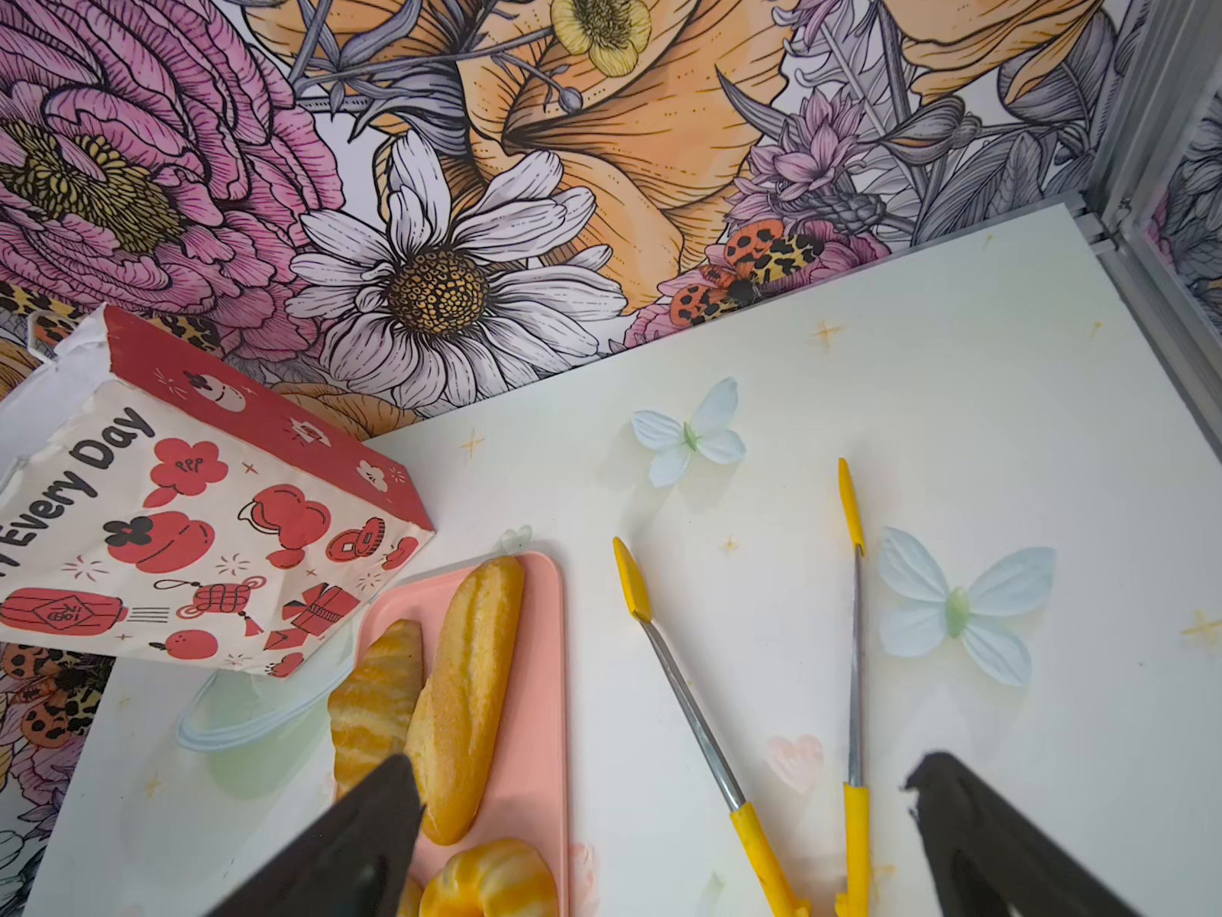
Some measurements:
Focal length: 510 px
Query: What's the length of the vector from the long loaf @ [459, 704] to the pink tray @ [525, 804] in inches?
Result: 3.3 in
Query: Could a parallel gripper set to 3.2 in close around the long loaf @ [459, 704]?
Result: Yes
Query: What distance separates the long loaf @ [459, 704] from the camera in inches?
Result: 15.2 in
